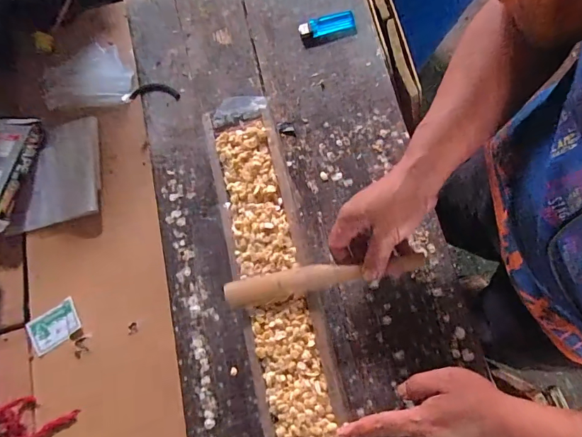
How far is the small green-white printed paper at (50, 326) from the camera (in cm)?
51.9
